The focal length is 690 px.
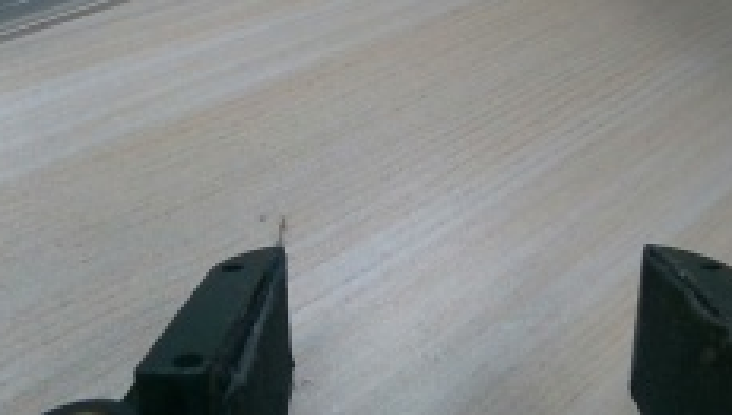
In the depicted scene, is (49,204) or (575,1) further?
(575,1)

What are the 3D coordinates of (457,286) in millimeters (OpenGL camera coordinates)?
(18, -15, -130)

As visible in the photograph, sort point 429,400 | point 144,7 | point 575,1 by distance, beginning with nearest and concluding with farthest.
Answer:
point 429,400 < point 144,7 < point 575,1

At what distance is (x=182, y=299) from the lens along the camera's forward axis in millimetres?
119

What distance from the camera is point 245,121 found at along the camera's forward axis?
14.7 centimetres

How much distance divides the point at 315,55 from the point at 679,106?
0.312 ft

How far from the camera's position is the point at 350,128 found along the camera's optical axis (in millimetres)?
151

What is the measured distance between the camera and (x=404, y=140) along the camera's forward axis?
151 millimetres

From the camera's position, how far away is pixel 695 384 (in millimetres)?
78

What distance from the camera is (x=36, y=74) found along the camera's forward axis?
0.474ft

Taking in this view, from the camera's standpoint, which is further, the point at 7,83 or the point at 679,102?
the point at 679,102

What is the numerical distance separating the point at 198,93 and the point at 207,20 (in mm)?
24

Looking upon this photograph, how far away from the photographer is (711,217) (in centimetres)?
15.4

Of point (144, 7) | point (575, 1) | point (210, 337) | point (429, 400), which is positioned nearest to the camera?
point (210, 337)

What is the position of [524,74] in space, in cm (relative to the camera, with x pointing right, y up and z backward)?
(4.0, 3.3, -17.2)

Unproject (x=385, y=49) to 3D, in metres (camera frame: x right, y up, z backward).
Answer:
(0.005, 0.038, -0.169)

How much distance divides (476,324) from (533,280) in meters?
0.017

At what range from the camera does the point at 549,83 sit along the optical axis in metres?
0.172

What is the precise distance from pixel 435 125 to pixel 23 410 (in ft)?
0.321

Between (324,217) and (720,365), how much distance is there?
0.079 meters

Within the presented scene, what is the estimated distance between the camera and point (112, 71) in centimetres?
14.9

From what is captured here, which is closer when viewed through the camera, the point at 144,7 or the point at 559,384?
the point at 559,384

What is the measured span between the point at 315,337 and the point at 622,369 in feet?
0.189
